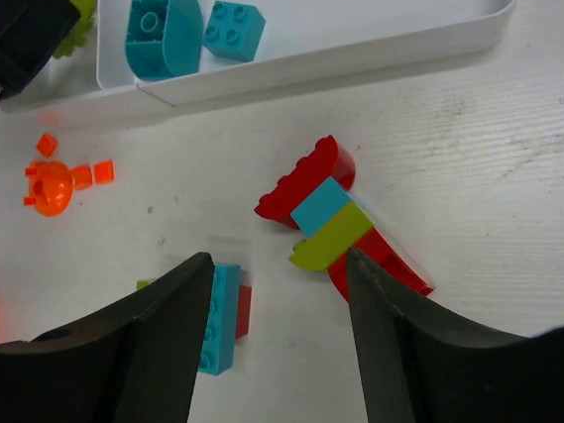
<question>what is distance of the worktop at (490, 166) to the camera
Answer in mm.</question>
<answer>218 millimetres.</answer>
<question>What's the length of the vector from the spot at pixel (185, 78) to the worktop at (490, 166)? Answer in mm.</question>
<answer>191 millimetres.</answer>
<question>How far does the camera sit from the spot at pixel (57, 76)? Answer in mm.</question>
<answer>340 millimetres.</answer>
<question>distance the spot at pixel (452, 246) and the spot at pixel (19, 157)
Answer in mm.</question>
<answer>364 millimetres.</answer>
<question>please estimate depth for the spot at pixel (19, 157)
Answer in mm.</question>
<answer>352 millimetres.</answer>
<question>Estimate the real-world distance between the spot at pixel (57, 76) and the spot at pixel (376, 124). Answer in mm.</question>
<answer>278 millimetres.</answer>
